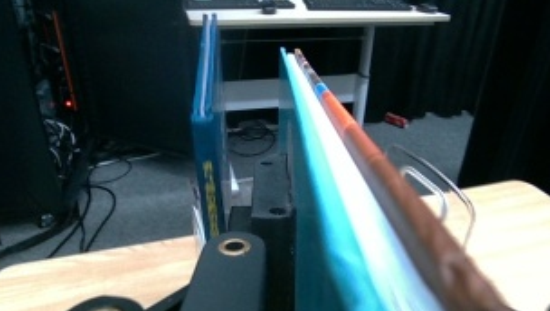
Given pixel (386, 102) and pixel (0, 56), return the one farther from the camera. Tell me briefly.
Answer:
Pixel (386, 102), it's more distant.
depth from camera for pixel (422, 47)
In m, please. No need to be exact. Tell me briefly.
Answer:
Roughly 2.3 m.
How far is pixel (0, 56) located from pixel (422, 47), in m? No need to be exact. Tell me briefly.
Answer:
It's about 2.1 m.
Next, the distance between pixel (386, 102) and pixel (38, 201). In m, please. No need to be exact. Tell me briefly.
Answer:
That's roughly 1.9 m.
